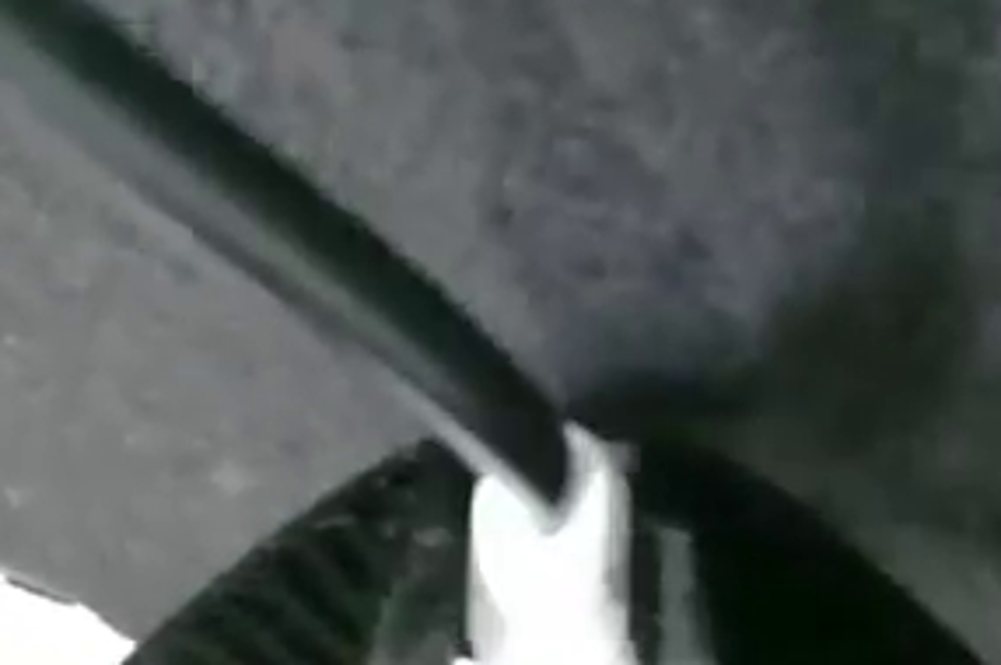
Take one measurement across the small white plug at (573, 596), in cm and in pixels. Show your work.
True size ≈ 1.2 cm
Edges: (470, 596), (631, 596)
Size in the image = 631 - 470 = 161 px
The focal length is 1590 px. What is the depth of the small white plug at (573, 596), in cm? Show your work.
Depth = focal length · true size / size in the image = 1590 · 1.2 / 161 = 11.9 cm
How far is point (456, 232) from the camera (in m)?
0.12
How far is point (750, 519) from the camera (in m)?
0.12
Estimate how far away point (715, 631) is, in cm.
11.0
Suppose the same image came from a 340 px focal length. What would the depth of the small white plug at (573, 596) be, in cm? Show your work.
Depth = focal length · true size / size in the image = 340 · 1.2 / 161 = 2.5 cm
